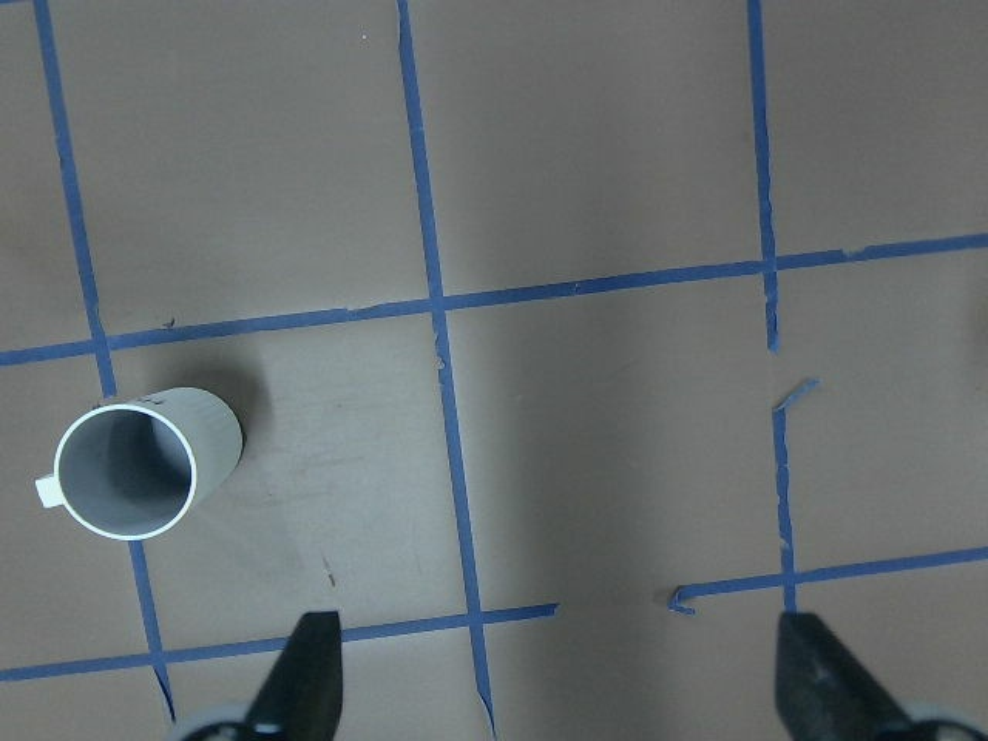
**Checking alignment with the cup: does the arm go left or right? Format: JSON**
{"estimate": "left"}

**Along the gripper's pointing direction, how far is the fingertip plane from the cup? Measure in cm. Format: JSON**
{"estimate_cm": 34.9}

